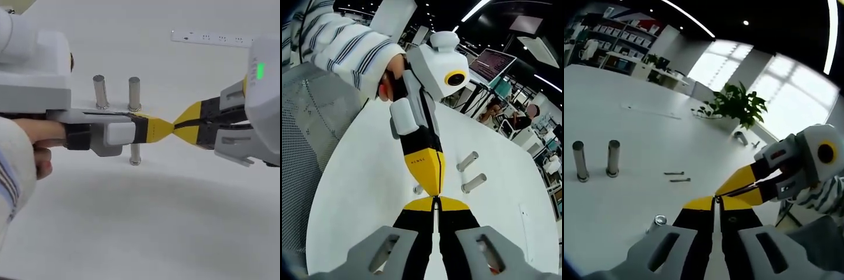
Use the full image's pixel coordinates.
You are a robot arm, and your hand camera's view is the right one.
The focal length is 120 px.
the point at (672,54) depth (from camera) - 4.46 m
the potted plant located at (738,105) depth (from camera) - 0.81 m
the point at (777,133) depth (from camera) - 2.10 m
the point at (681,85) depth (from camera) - 3.06 m
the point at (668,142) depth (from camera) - 0.35 m
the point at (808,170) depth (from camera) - 0.12 m
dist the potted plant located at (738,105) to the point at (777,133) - 1.76 m
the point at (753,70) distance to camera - 2.40 m
